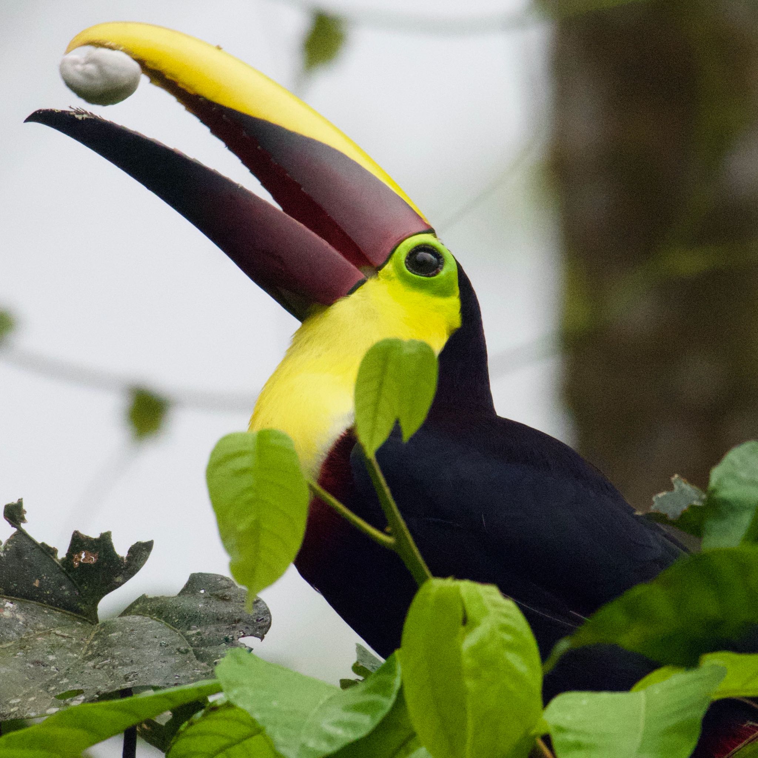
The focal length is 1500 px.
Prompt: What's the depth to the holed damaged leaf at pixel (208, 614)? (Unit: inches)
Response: 23.9 inches

